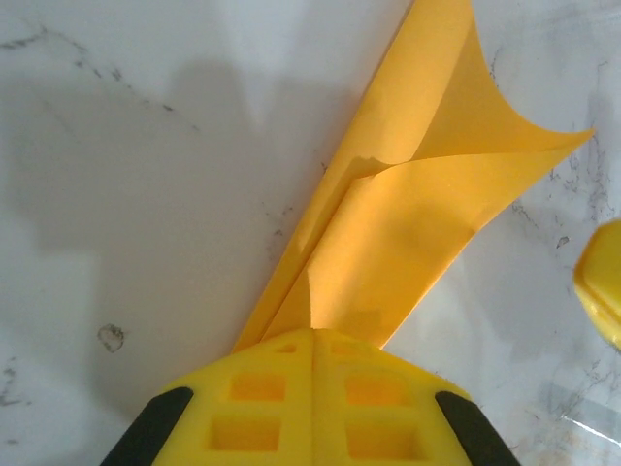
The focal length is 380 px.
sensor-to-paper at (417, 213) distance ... 108 mm
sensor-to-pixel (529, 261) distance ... 168 mm
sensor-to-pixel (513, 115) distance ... 133 mm
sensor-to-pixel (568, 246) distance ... 194 mm
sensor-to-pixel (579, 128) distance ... 181 mm
